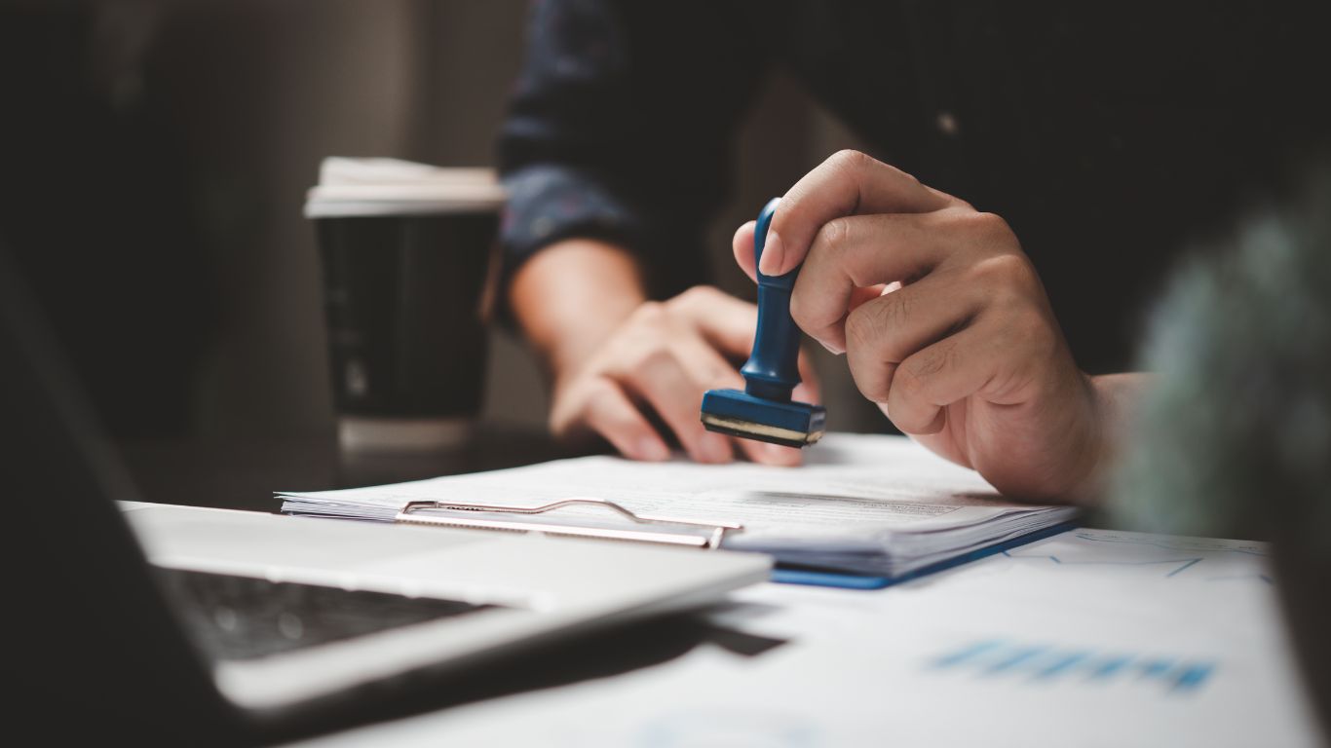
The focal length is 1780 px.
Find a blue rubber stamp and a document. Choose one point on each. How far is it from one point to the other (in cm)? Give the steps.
Blue rubber stamp: pixel (768, 367), depth ≈ 69.1 cm
Document: pixel (768, 504), depth ≈ 65.4 cm
Gap in the image plane ≈ 5.0 cm
Depth gap = 69.1 - 65.4 = 3.7 cm
Total distance = sqrt(gap in the image plane^2 + depth gap^2) = sqrt(5.0^2 + 3.7^2) = 6.2 cm
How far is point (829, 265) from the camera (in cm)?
66.6
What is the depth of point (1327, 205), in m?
0.388
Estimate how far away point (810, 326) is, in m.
0.686
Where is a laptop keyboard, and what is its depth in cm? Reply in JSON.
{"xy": [287, 613], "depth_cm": 46.2}
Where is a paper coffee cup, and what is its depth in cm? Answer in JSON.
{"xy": [406, 297], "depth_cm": 89.3}
